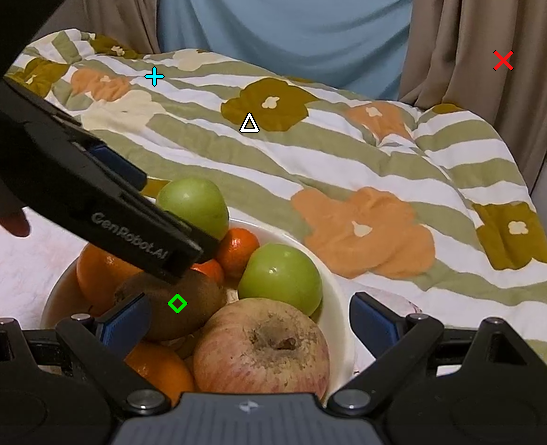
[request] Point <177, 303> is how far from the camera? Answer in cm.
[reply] 17.3 centimeters
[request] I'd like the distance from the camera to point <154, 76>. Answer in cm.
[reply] 109.0 centimeters
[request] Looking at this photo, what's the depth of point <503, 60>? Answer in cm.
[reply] 84.9 centimeters
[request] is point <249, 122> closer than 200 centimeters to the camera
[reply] yep
